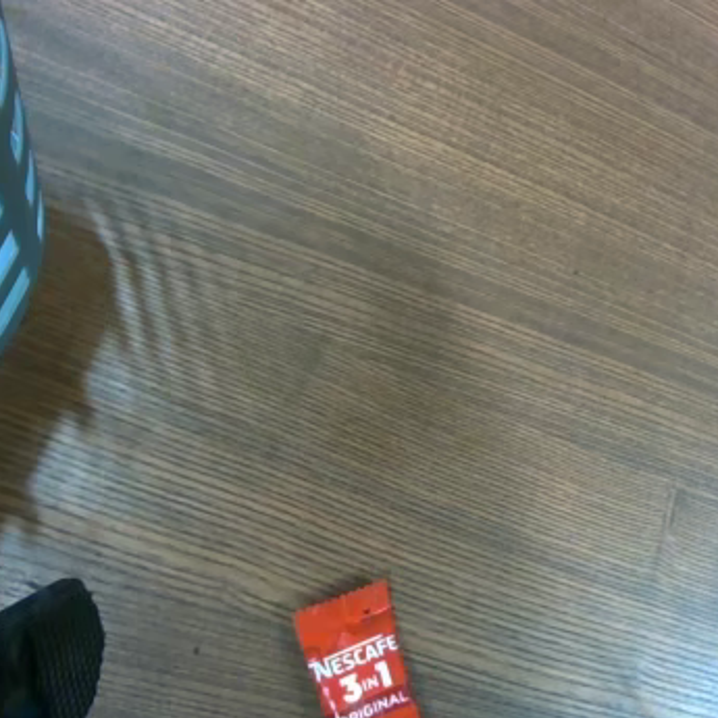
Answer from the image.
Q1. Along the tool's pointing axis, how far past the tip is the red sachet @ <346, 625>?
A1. 10.1 cm

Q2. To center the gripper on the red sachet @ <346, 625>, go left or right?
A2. left

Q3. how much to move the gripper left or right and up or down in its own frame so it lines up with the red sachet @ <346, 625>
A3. left 3.2 cm, then down 10.8 cm

